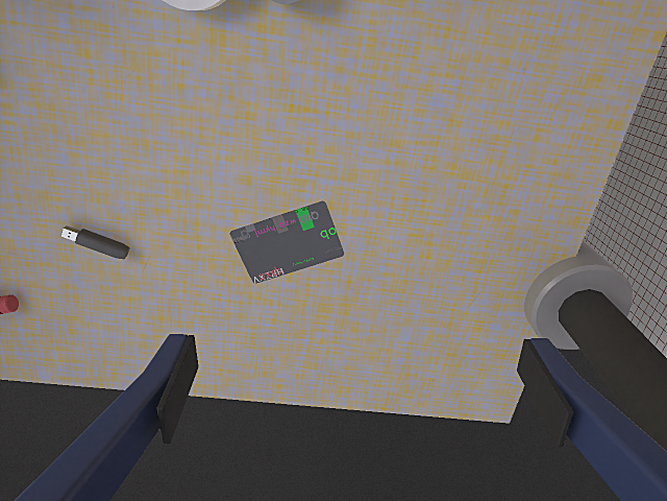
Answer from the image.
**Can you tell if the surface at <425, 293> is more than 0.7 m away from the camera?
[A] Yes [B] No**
B

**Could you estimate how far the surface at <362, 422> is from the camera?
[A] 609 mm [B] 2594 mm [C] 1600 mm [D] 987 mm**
C

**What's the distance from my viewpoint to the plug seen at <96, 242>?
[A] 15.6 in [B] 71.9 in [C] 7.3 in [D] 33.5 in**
A

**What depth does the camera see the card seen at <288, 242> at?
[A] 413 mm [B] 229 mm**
A

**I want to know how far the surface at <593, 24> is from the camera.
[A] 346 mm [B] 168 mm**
A

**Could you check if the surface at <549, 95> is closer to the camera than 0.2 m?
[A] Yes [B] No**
B

